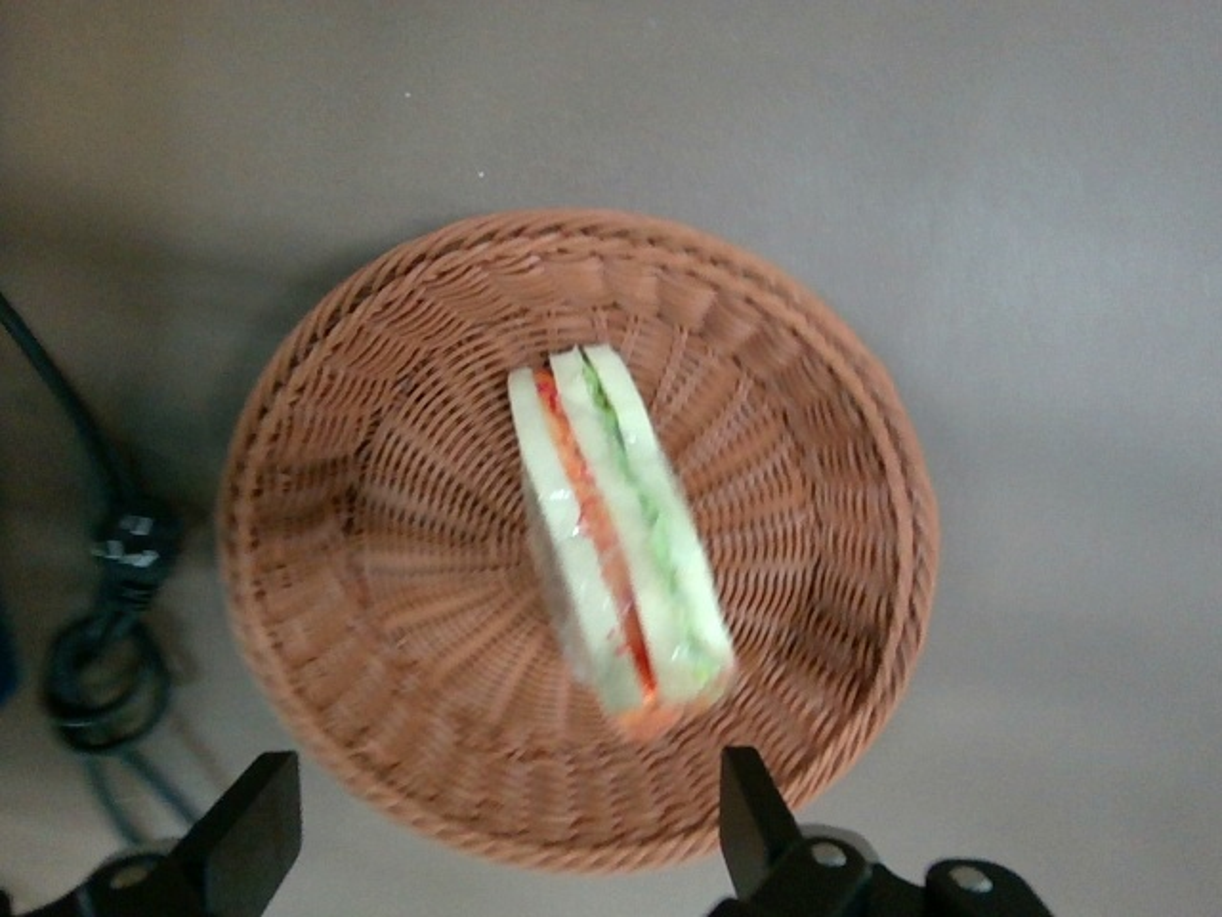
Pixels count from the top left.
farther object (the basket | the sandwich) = the basket
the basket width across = 11.3 in
